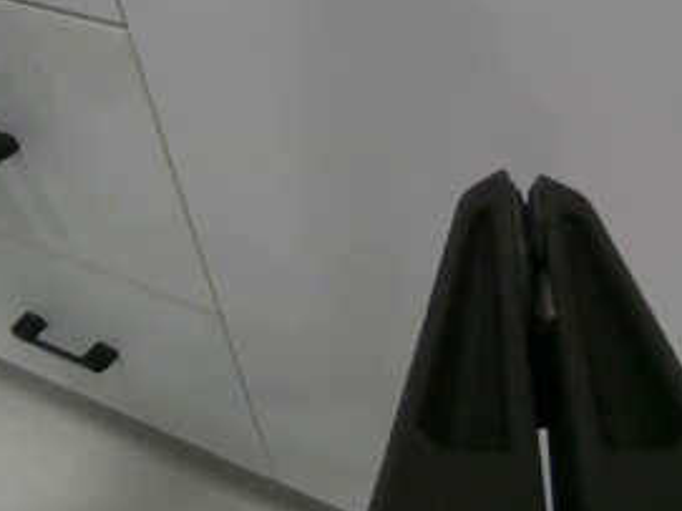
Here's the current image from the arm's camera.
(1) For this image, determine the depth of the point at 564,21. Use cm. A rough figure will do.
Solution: 28 centimeters
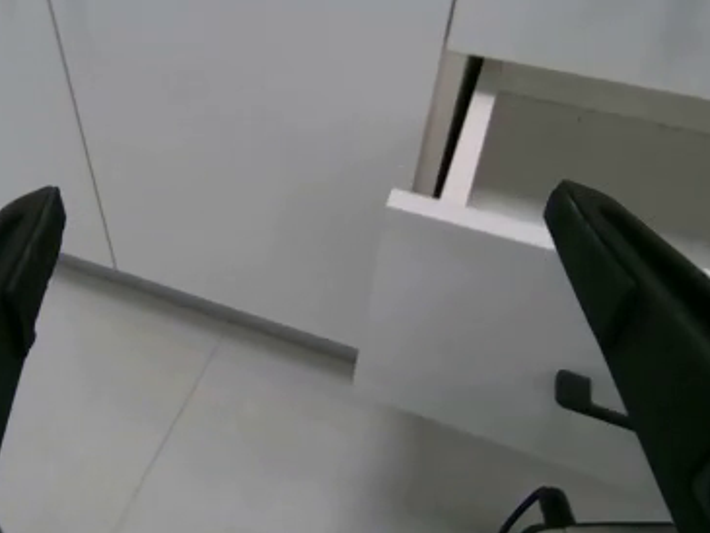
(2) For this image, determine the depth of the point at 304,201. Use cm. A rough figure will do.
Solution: 67 centimeters
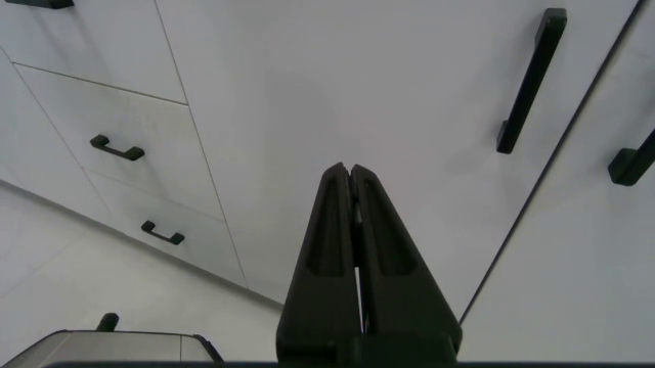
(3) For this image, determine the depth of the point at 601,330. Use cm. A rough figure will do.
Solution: 37 centimeters
